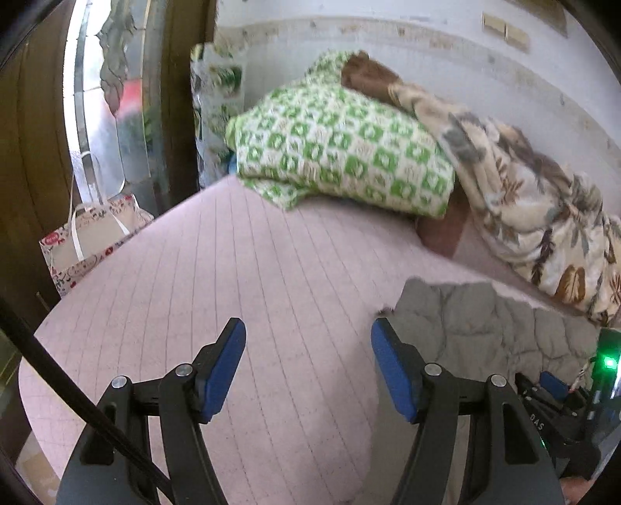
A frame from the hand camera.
hey which is further back, pixel (448, 421) or the woven green-checked pillow at (342, 152)
Answer in a sentence.
Answer: Out of pixel (448, 421) and the woven green-checked pillow at (342, 152), the one further from the camera is the woven green-checked pillow at (342, 152).
Work out how far pixel (308, 362) is from the camera's viewpoint. Answer in a sentence.
Answer: The distance from the camera to pixel (308, 362) comes out to 263 mm.
For pixel (162, 321) and pixel (469, 302), which is farther from the camera? Answer in a sentence.
Answer: Ranking pixel (162, 321) and pixel (469, 302) by depth, the farther comes out as pixel (162, 321).
Quick one: depth of pixel (369, 275)? Answer in a sentence.
Answer: Measured from the camera, pixel (369, 275) is 392 mm away.
